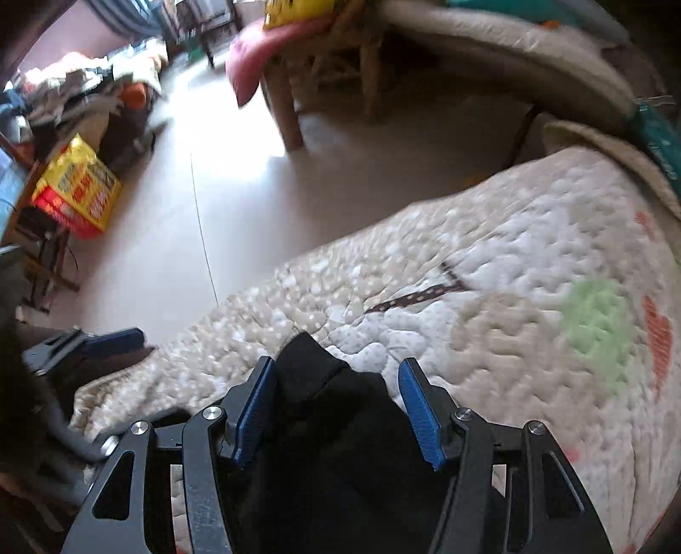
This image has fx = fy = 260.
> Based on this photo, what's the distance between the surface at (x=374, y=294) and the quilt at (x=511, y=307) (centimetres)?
Best guess: 8.0 centimetres.
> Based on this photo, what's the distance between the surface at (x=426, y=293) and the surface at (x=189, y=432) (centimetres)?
Best guess: 12.8 centimetres.
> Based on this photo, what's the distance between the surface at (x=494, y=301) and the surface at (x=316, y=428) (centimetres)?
Best guess: 11.2 centimetres.
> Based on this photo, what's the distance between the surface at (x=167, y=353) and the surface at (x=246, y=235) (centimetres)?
Best guess: 43.3 centimetres.
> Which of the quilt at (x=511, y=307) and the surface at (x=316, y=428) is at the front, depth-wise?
The closer one is the surface at (x=316, y=428).
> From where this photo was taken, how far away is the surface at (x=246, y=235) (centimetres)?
I'd estimate 57.1 centimetres.
